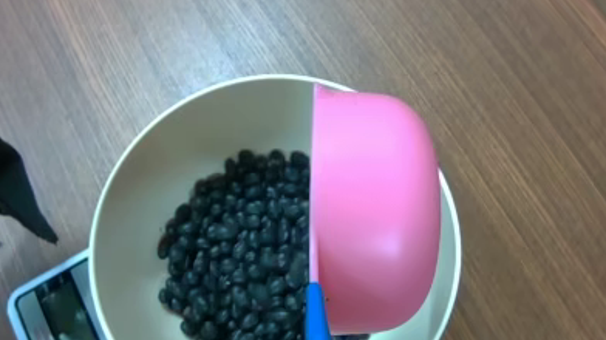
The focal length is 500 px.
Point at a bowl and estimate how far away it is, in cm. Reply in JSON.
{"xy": [249, 112], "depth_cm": 26.9}
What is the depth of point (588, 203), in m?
0.347
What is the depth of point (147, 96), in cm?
35.7
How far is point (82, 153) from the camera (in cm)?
34.3
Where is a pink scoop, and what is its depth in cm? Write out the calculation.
Position in the image: (373, 172)
Edges: (311, 209), (439, 209)
Size in the image = 439 - 311 = 128 px
Physical size ≈ 3.4 cm
Distance = focal length * physical size / size in the image = 500 * 3.4 / 128 = 13.3 cm
